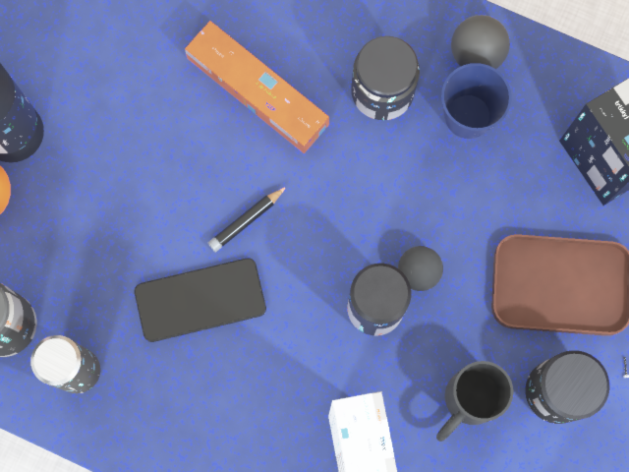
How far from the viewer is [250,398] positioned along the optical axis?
1.449m

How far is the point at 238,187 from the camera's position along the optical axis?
1497 mm

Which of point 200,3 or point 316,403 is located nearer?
point 316,403

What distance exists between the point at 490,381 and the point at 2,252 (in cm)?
59.2

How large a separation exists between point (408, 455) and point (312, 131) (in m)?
0.392

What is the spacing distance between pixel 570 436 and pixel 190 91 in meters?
0.606

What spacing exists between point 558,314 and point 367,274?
259mm

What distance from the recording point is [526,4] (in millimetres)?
2281

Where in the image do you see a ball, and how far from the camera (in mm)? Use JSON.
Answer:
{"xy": [481, 41], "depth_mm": 1460}

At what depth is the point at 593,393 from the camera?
134.1 centimetres

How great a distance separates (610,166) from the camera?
54.98 inches

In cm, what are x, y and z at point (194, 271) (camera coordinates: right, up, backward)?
(-14.1, -4.2, -146.9)

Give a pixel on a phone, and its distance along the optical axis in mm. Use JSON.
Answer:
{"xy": [200, 300], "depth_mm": 1462}

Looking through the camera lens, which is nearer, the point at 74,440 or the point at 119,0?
the point at 74,440

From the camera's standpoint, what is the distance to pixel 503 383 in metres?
1.397

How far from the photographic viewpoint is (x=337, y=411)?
1.160 m

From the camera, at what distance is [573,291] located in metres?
1.470

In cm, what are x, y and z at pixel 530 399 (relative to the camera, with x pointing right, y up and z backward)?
(24.5, -18.6, -142.3)

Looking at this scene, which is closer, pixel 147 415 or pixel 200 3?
pixel 147 415
